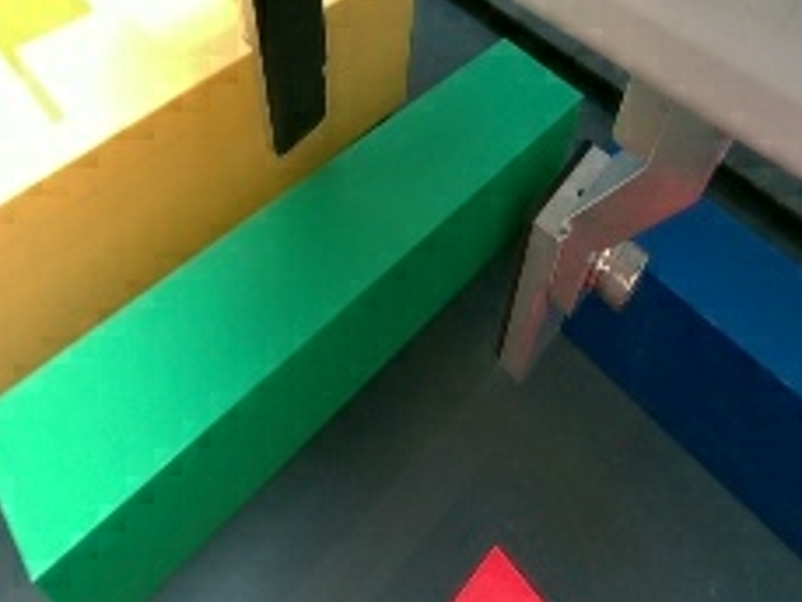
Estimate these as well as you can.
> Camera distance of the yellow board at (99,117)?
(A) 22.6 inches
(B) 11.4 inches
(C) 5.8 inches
(C)
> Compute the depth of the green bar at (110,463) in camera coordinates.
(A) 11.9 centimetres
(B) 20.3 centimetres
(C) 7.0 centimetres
(A)
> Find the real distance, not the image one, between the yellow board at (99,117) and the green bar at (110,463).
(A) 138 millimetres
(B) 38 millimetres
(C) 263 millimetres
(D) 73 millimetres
(D)
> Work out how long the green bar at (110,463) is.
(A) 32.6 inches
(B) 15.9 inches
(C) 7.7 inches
(C)
